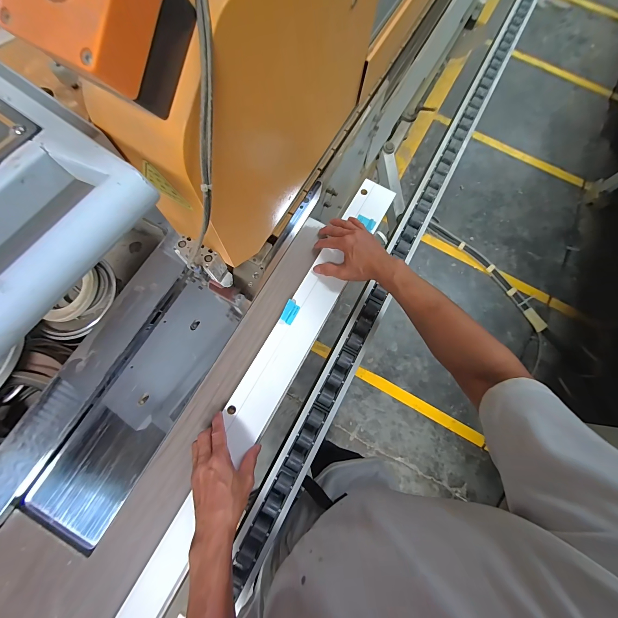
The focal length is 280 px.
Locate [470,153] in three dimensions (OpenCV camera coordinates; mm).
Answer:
(1033, -993, 1788)

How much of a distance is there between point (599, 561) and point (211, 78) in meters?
0.41

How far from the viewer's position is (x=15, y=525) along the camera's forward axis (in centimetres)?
42.1

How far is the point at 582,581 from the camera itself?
0.17 metres

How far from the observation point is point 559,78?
1.89 metres

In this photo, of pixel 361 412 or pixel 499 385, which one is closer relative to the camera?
pixel 499 385

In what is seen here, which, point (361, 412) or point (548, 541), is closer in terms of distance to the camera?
point (548, 541)

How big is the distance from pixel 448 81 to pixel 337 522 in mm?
2597

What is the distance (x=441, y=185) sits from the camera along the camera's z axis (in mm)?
631

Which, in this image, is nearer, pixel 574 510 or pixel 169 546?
pixel 574 510

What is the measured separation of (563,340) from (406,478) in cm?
108.9

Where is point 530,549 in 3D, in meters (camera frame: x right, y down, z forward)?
(0.163, 0.177, 0.206)

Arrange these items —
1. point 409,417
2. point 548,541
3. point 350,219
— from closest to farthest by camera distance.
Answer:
point 548,541, point 350,219, point 409,417

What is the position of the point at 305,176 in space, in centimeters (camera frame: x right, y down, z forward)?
(-0.8, -26.6, 56.3)

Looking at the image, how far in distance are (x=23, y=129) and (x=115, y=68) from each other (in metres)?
0.10

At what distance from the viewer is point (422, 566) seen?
23.7cm

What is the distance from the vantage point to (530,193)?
169.2 centimetres

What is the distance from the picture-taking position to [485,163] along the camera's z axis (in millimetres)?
1755

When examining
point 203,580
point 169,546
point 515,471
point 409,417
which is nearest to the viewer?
point 515,471

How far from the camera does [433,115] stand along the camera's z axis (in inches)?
69.52

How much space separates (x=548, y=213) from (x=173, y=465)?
7.277 feet

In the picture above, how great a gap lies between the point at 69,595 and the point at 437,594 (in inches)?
20.30

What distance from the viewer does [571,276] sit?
61.89 inches
